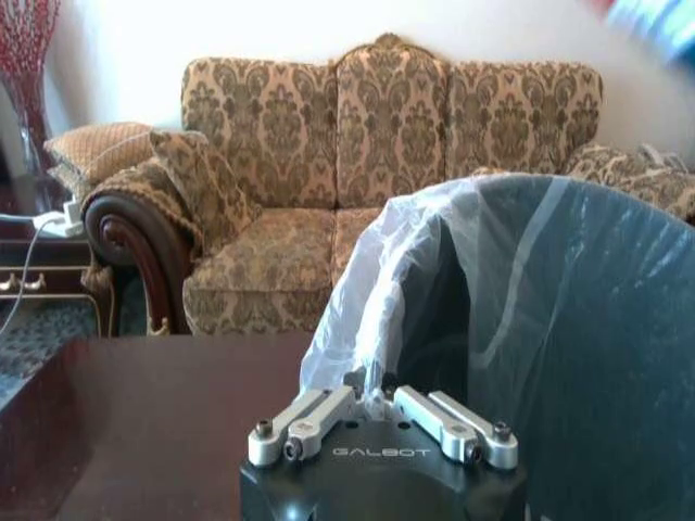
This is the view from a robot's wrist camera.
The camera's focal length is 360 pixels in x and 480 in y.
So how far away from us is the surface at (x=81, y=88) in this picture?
1.93 metres

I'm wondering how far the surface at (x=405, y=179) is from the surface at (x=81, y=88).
1.82 metres

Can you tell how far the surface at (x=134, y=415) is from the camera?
0.67 metres

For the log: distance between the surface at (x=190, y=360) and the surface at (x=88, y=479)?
0.26 metres

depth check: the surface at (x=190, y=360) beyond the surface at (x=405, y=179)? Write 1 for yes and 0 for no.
0

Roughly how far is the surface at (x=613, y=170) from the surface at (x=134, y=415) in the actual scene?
1.81 metres

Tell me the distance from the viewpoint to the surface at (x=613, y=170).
1.49 metres

